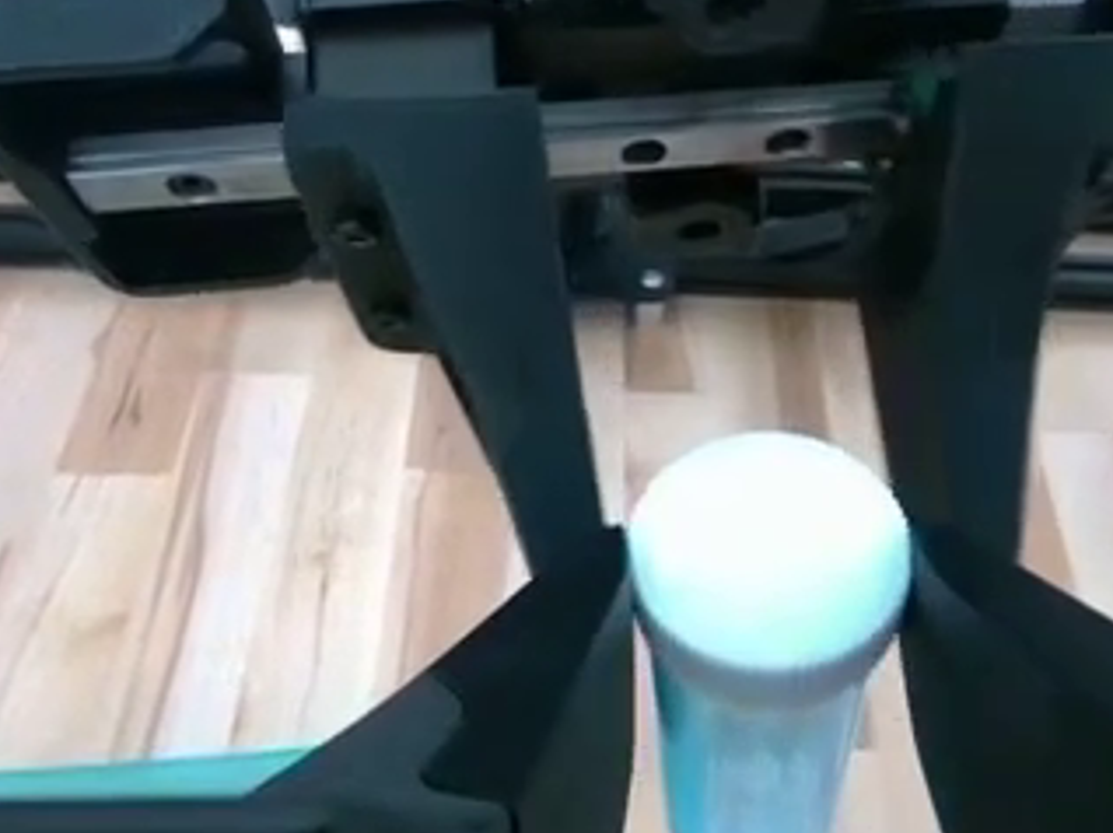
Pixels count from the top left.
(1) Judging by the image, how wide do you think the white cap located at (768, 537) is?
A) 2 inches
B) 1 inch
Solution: B
